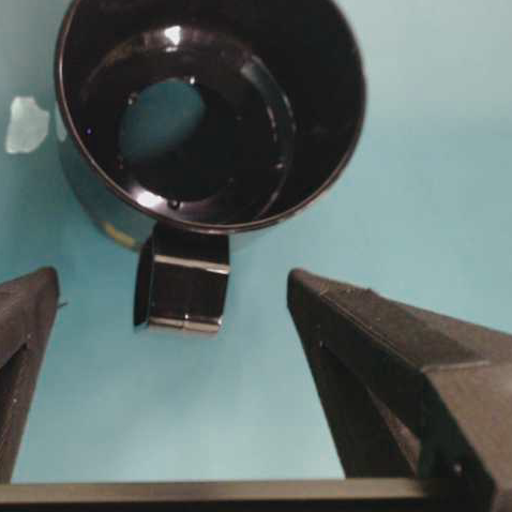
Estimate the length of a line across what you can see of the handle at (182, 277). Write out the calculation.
Real span ≈ 2.2 cm
Opposite edges: (176, 327), (188, 232)
Apparent span = √((188 - 176)² + (327 - 232)²) = 96 px
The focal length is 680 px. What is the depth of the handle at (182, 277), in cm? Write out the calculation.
Distance from the camera = focal length × real span / apparent span = 680 × 2.2 / 96 = 15.6 cm
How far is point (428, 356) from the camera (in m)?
0.090
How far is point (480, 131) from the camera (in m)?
0.235
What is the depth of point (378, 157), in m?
0.227
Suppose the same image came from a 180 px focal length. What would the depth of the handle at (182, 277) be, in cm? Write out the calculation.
Distance from the camera = focal length × real span / apparent span = 180 × 2.2 / 96 = 4.1 cm
